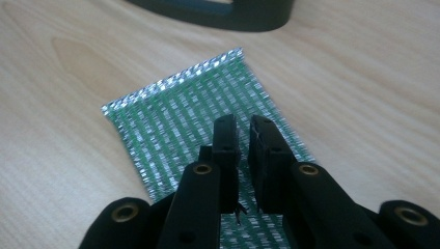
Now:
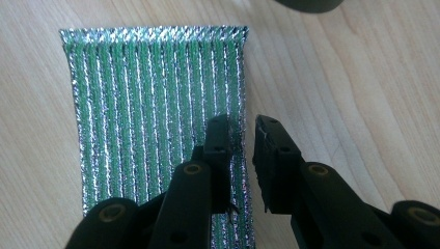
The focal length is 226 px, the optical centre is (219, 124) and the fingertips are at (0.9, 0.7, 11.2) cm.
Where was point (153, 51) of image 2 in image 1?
[181, 88]
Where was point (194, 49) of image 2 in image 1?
[211, 74]
